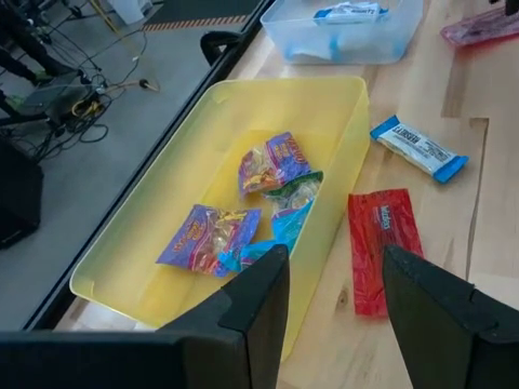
**Looking at the gripper, is the red candy packet seen at (380, 210) off to its left or its right?**
Right, no doubt.

**Align with the yellow bin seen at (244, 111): left or right?**
Going by the photo, left.

**Would the jaws have to travel up or down in the wrist-cam image to be aimed directly at the yellow bin?**
Looks like up.

**Ignoring left-right and up-down, how far ahead of the fingers along the tool axis is the yellow bin?**
I'd say 12.6 in.

**How far forward, along the gripper's axis, is the red candy packet seen at (380, 210) from the tips of the jaws?**
6.9 in.

